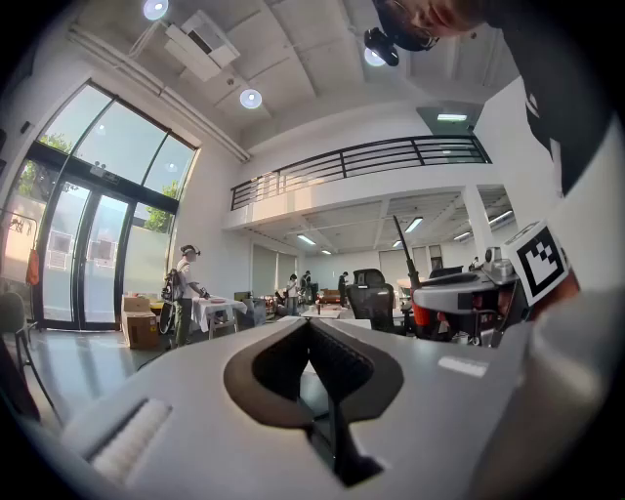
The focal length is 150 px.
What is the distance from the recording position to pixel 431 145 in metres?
2.19

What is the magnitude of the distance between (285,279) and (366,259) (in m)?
3.30

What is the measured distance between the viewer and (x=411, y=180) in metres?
2.10

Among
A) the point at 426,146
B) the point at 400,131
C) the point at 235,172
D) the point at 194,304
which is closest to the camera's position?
the point at 194,304

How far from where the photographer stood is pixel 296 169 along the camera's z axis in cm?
328.2

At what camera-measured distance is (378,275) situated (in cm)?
130.4

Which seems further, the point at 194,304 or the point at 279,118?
the point at 279,118

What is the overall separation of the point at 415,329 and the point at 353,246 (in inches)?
177.33

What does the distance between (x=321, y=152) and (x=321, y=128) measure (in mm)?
949

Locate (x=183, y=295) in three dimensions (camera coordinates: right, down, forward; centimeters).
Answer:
(-193.8, 73.0, 177.6)

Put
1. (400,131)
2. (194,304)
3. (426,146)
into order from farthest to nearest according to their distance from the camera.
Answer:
(400,131) > (426,146) > (194,304)

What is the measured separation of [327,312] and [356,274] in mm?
1334

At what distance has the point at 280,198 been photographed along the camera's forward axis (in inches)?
117.76

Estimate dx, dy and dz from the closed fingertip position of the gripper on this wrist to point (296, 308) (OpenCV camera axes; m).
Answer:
(-0.509, 2.127, 4.953)

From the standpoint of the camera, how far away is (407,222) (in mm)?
3835

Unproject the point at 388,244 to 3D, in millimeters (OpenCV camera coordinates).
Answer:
(2864, -113, 5045)

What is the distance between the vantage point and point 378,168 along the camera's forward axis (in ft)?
8.47

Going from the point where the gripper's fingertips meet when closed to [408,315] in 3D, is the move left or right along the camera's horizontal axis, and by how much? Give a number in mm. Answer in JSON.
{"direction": "right", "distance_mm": 1058}

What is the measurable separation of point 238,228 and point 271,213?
114.4 centimetres

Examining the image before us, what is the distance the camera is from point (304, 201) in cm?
277.3

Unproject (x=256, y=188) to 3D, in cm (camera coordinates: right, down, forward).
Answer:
(-144.3, -157.5, 366.0)

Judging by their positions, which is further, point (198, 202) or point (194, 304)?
point (198, 202)

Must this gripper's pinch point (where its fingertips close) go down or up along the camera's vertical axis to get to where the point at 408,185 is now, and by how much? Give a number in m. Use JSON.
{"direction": "up", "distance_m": 1.113}

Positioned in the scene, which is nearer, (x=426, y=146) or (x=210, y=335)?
(x=210, y=335)

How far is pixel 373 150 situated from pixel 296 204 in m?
2.00

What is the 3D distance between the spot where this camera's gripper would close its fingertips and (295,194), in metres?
3.00

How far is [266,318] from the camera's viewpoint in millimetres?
4638
